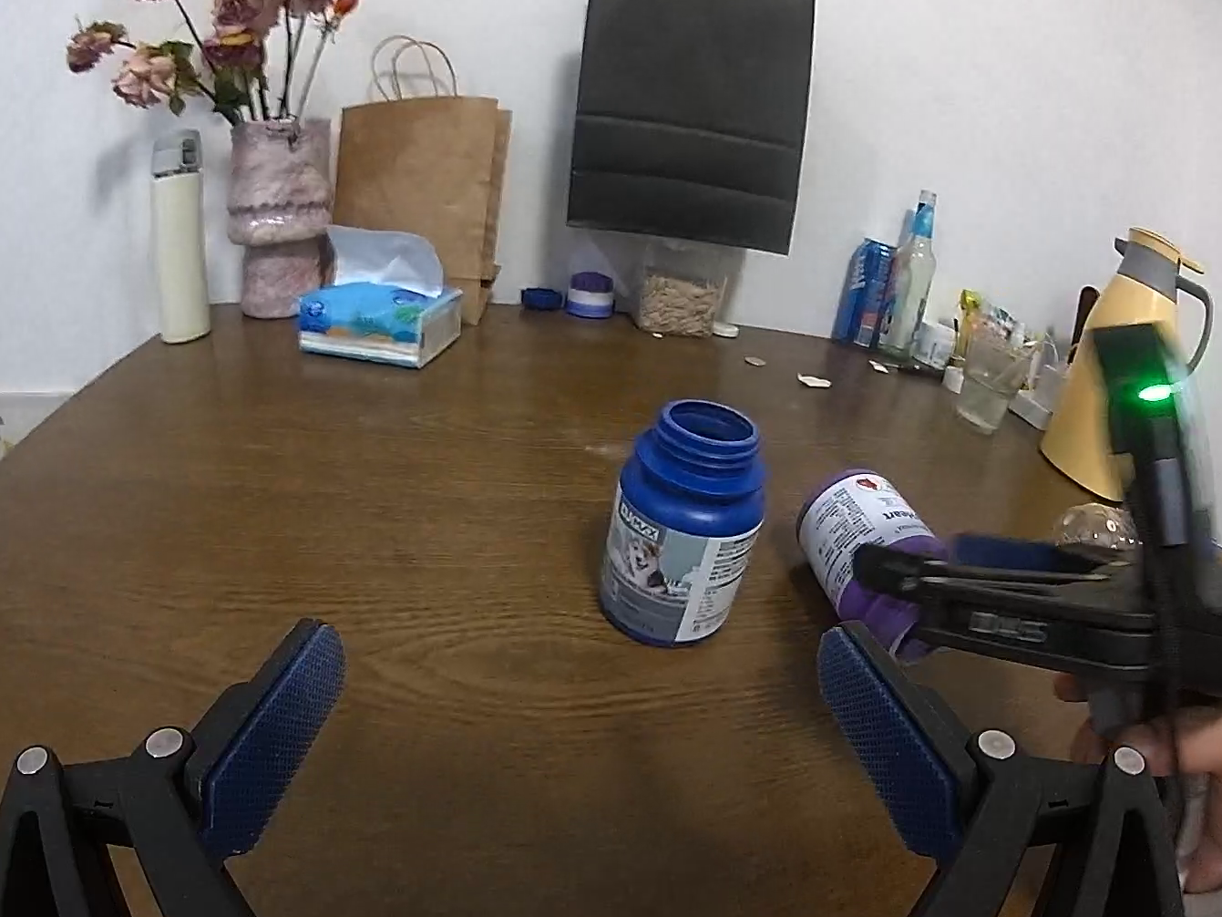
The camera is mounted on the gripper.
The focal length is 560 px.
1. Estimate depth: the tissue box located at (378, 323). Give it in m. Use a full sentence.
From the viewpoint of this photo, the tissue box located at (378, 323) is 0.455 metres away.
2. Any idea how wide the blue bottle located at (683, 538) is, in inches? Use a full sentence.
The width across the blue bottle located at (683, 538) works out to 2.3 inches.
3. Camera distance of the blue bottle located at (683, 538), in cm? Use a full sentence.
The blue bottle located at (683, 538) lies at roughly 20.6 centimetres from the camera.
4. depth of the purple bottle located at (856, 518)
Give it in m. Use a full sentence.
From where the picture was taken, the purple bottle located at (856, 518) is about 0.246 metres away.
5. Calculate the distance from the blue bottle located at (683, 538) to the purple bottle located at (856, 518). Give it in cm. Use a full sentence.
The blue bottle located at (683, 538) and the purple bottle located at (856, 518) sit about 10.2 centimetres from each other.
